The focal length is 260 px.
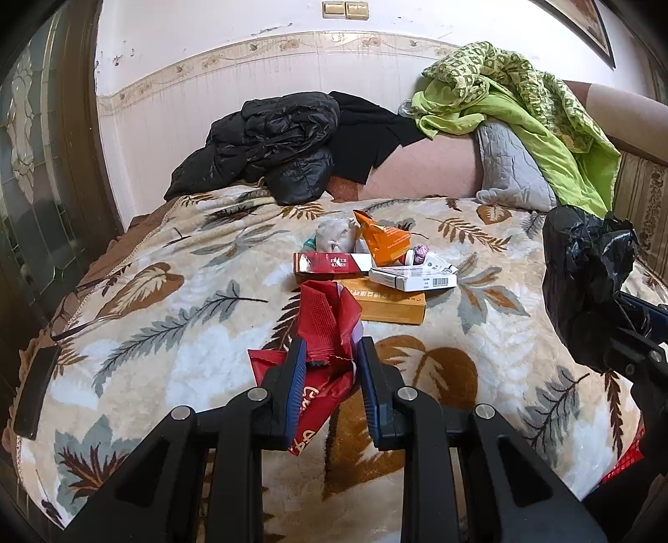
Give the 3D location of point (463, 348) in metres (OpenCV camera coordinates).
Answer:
(0.127, 0.068, 0.220)

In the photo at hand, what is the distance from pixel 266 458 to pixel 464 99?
3.070 ft

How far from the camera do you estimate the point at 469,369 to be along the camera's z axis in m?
0.20

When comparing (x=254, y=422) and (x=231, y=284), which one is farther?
(x=231, y=284)

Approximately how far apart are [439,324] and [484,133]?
0.70 meters

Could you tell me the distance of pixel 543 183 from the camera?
1.662 feet

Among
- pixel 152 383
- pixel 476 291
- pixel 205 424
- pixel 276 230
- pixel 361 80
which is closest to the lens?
pixel 205 424

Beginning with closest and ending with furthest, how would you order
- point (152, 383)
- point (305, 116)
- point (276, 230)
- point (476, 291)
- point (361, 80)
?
point (152, 383) → point (476, 291) → point (276, 230) → point (305, 116) → point (361, 80)

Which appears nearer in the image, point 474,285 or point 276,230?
point 474,285

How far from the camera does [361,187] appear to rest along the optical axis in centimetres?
65.5

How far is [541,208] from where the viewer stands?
523 millimetres

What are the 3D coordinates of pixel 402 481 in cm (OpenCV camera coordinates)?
(4.6, 13.2, 12.5)

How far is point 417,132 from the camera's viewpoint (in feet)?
2.10

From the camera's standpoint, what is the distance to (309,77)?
0.71 m

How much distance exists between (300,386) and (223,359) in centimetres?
15.5

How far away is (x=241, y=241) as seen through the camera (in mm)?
440

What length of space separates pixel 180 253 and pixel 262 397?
1.372ft

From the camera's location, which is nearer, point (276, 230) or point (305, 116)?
point (276, 230)

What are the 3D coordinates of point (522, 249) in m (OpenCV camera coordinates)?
(0.342, -0.051, 0.368)

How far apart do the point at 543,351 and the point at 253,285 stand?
34.2cm

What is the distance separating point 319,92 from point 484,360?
0.79 metres

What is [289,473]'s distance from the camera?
13.4cm

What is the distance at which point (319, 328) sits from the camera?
124 mm
